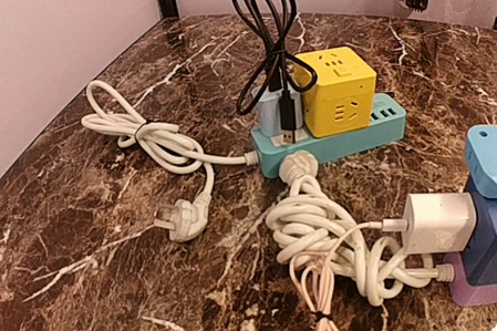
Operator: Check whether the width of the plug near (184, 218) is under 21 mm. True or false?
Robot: False
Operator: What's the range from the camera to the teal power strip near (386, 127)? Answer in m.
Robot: Roughly 0.368 m
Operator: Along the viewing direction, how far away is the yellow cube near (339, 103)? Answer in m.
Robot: Roughly 0.325 m
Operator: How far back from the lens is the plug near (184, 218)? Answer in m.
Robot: Roughly 0.295 m
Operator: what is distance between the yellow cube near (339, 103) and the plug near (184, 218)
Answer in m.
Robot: Roughly 0.165 m
